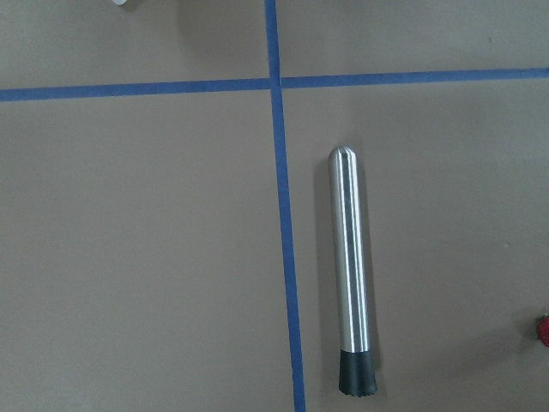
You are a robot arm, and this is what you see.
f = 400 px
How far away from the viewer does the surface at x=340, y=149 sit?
The surface at x=340, y=149 sits about 34.4 cm away.
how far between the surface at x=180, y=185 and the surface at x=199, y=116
Around 6.2 cm, point to point.
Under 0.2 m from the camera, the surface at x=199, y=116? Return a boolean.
false
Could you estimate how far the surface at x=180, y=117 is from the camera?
Depth: 34.3 cm.
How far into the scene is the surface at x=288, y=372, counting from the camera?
About 35.0 cm.
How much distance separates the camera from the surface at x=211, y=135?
Looks like 34.6 cm.
